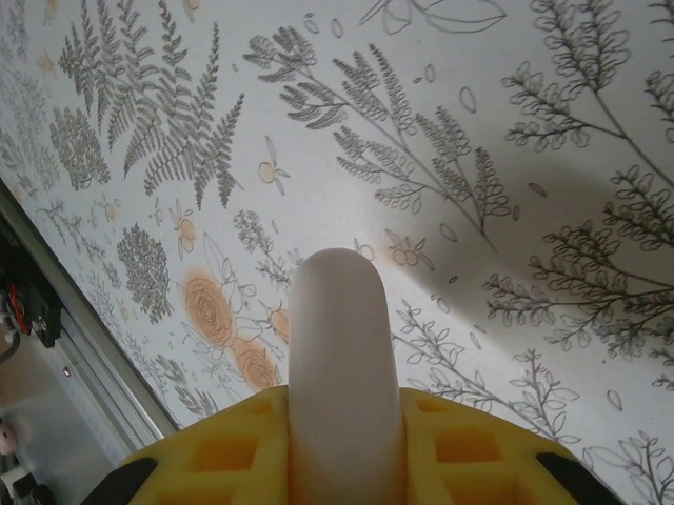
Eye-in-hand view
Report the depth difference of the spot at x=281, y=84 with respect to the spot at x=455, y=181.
28 mm

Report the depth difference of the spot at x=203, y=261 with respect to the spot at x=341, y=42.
78 mm

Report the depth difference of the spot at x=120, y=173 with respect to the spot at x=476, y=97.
123 mm

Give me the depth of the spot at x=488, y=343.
123 mm

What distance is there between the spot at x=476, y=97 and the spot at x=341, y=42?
46 mm

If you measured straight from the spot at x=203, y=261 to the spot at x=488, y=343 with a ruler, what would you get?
139 mm

